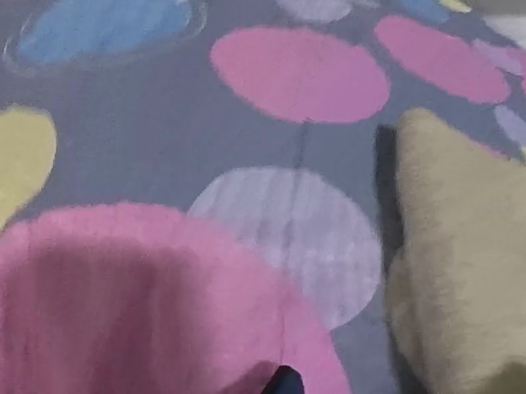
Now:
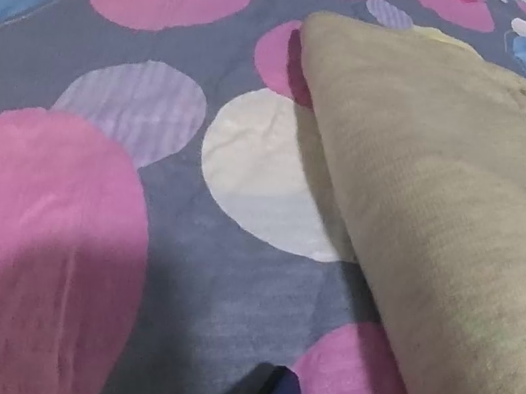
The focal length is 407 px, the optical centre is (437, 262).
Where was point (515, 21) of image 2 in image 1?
out of view
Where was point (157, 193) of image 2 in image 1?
[358, 364]
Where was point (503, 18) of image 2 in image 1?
out of view
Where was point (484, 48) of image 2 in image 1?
out of view
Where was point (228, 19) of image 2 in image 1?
[374, 122]
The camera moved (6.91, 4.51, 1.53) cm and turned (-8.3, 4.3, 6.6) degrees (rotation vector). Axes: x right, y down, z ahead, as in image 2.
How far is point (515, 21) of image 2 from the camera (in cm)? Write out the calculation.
Match in image 1: out of view, so can't triangulate
Depth ~ 46.8 cm
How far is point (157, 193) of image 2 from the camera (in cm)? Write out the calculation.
Match in image 1: (358, 364)
Lens distortion: too large to triangulate
Depth ~ 12.4 cm
